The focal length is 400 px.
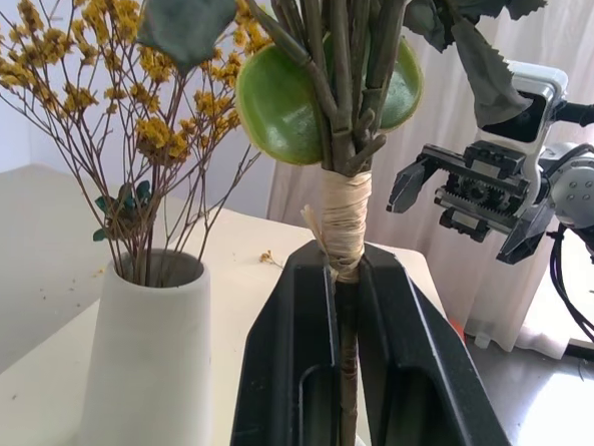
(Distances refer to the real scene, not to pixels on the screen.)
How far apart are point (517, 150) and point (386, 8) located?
239 mm

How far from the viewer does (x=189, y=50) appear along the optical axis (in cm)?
8.6

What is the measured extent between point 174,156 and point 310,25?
0.154 meters

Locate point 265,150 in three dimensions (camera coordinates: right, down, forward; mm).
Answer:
(-7, -15, 83)

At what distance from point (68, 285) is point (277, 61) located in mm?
451

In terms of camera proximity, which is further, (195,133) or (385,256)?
(195,133)

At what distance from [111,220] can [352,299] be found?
183mm

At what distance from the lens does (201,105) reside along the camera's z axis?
228mm

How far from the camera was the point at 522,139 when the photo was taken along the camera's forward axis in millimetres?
268

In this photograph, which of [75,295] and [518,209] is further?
[75,295]

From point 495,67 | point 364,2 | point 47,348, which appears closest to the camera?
point 364,2

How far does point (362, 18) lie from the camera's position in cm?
7.7

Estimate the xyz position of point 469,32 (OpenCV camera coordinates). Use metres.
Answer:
(0.042, -0.047, 0.096)

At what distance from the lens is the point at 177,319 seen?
0.208 m

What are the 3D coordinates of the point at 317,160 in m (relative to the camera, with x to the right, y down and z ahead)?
(0.004, -0.013, 0.084)

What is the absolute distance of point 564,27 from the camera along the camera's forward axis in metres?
1.223

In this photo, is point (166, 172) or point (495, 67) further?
point (166, 172)

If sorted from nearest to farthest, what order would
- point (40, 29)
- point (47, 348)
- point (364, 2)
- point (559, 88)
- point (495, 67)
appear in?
point (364, 2), point (495, 67), point (40, 29), point (559, 88), point (47, 348)

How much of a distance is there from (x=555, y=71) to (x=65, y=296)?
0.479 meters

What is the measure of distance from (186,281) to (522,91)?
0.242 m

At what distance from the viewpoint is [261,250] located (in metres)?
0.619

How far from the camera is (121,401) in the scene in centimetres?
21.2

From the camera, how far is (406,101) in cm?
8.8
